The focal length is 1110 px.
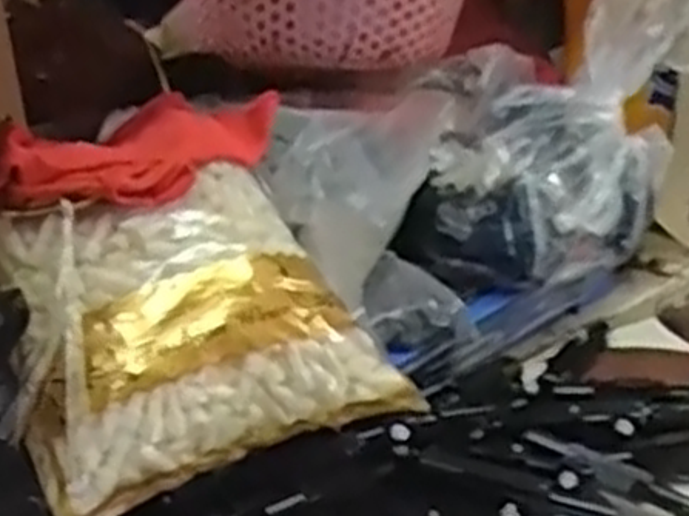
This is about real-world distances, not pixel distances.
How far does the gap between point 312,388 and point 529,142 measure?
302mm

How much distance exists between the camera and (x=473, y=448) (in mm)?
735

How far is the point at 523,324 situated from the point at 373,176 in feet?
0.671

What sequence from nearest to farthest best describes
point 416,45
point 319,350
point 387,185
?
point 319,350
point 387,185
point 416,45

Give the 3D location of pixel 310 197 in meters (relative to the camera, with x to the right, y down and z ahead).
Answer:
(-0.024, -0.040, 0.754)

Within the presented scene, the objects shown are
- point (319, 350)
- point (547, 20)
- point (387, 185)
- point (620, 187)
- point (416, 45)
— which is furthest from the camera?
point (547, 20)

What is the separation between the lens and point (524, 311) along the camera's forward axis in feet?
2.954

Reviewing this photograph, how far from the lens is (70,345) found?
0.617 m

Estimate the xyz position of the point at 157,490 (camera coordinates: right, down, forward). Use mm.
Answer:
(-106, 134, 622)

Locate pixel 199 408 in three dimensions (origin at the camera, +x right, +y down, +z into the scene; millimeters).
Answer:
(-82, 86, 624)

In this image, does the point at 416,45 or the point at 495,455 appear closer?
the point at 495,455

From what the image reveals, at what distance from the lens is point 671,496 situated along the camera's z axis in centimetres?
72.2

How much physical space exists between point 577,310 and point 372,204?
0.946 feet

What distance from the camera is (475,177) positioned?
854 mm

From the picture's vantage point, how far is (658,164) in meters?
0.947

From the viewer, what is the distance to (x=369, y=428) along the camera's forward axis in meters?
0.699

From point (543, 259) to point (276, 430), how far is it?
0.936ft

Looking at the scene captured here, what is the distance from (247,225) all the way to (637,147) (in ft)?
1.225

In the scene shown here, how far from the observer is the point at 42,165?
2.233 ft

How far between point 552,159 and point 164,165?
32.0 centimetres

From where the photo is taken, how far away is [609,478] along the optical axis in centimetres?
73.0

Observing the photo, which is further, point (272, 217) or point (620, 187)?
point (620, 187)

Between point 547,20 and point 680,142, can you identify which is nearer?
point 680,142
